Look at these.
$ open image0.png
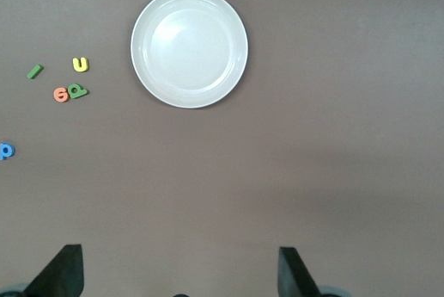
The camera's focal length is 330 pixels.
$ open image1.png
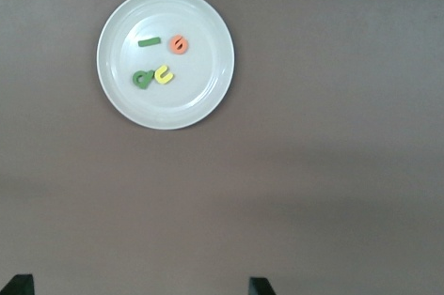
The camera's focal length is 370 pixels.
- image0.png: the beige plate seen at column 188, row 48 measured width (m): 0.202
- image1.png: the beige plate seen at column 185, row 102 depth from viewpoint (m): 0.556
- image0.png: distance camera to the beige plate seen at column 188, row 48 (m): 0.582
